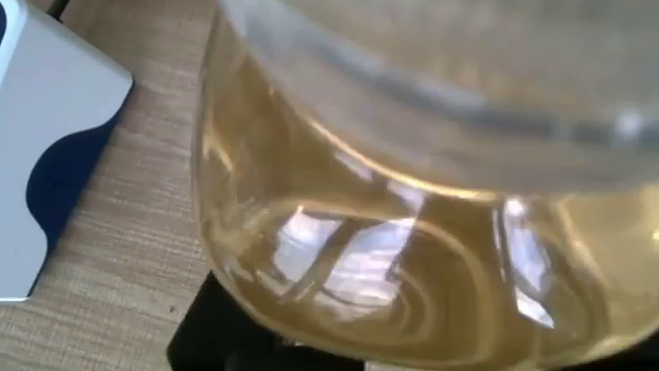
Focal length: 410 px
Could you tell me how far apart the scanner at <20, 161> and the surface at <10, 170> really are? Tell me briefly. About 0.004m.
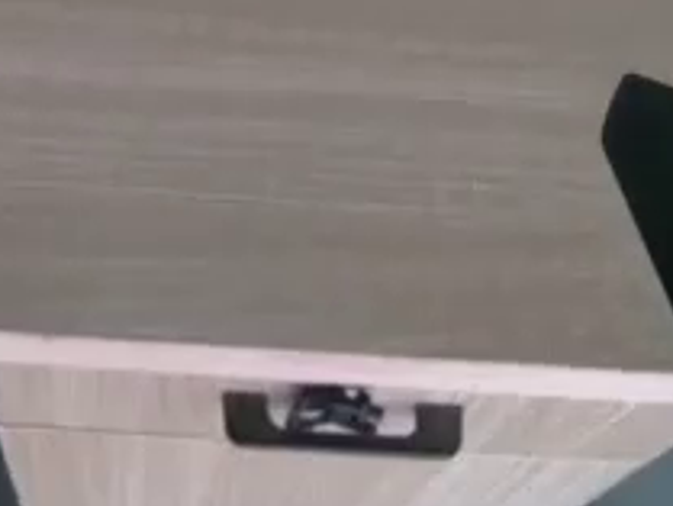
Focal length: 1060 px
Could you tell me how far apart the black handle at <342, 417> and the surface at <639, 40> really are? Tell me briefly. About 0.216m.
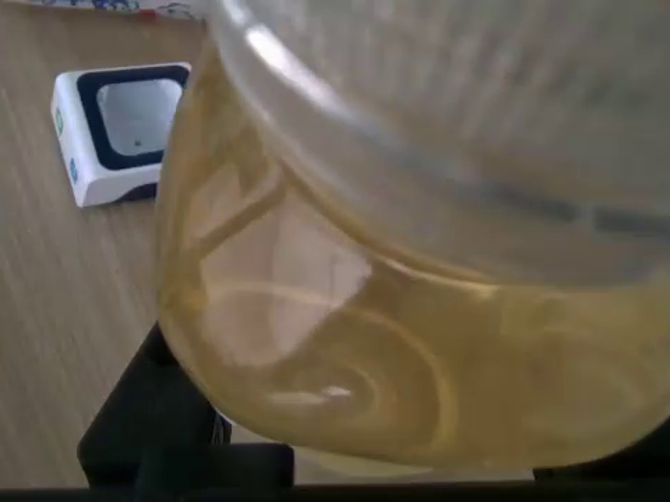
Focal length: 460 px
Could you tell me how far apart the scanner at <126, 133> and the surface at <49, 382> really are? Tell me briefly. About 0.193m.
